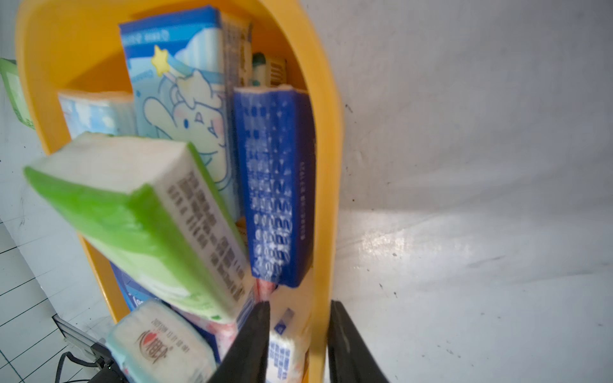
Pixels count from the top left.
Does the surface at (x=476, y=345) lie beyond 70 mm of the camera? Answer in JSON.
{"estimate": true}

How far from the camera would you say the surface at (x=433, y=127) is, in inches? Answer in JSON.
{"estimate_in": 3.9}

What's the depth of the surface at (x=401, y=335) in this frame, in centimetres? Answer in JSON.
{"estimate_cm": 14.1}

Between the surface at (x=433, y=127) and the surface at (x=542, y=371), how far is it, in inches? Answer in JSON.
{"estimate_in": 5.3}

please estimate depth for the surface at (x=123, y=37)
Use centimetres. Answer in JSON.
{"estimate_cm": 8.3}

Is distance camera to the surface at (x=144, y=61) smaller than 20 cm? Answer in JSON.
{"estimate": true}

